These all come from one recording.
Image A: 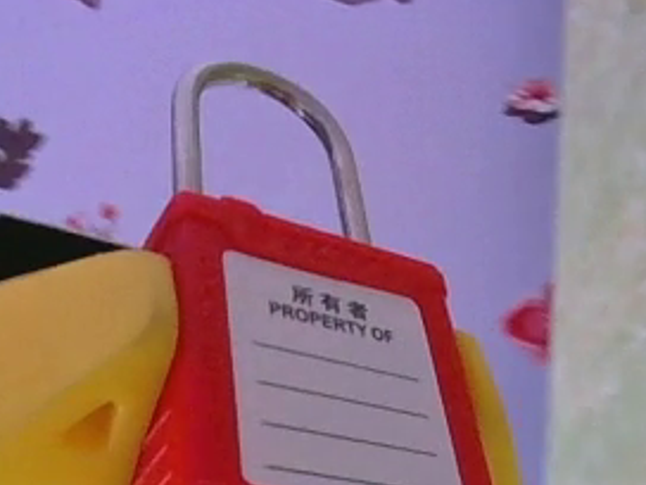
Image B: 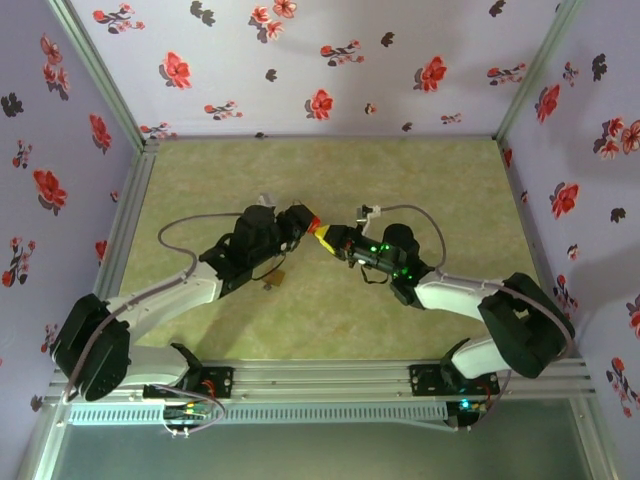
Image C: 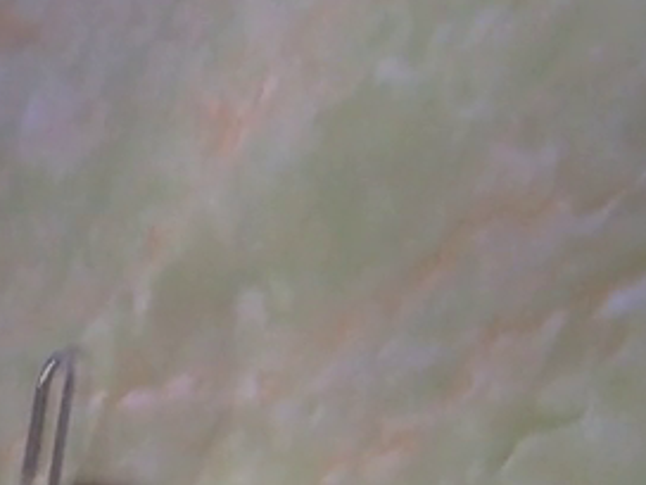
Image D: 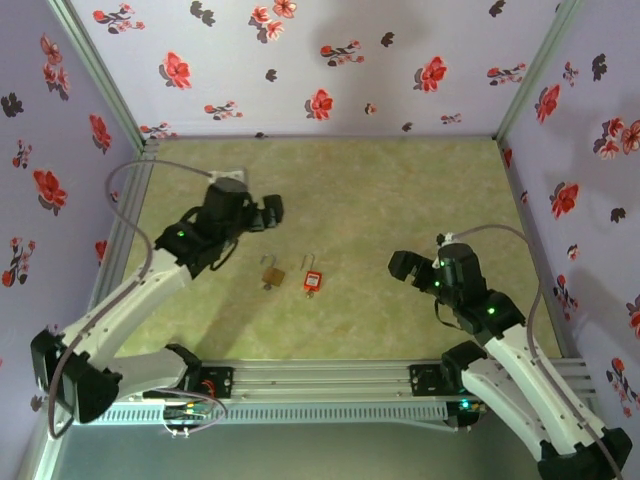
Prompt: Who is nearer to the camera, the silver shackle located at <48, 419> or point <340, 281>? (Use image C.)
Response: Point <340, 281> is closer.

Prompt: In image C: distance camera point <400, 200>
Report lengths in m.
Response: Point <400, 200> sits about 0.283 m away.

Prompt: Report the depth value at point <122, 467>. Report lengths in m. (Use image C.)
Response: 0.322 m or so.

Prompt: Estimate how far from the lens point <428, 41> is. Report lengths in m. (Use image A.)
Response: I'd estimate 0.749 m.

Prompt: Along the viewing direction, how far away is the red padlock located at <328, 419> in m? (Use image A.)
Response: Depth: 0.092 m.

